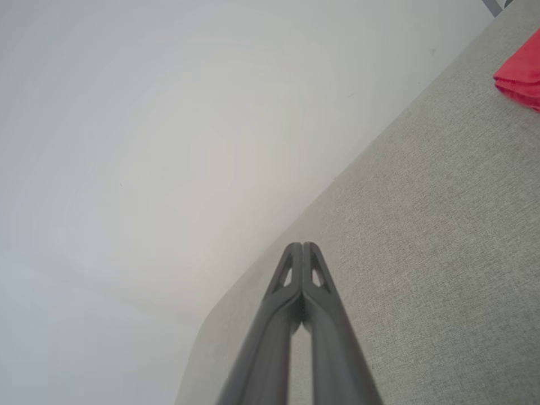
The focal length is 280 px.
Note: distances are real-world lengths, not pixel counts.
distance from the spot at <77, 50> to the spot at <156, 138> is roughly 18.5cm
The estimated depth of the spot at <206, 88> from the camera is 51.1cm.
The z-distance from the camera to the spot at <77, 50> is 48.9cm.
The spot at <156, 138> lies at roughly 56.5cm from the camera.
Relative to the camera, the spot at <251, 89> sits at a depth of 51.0cm.
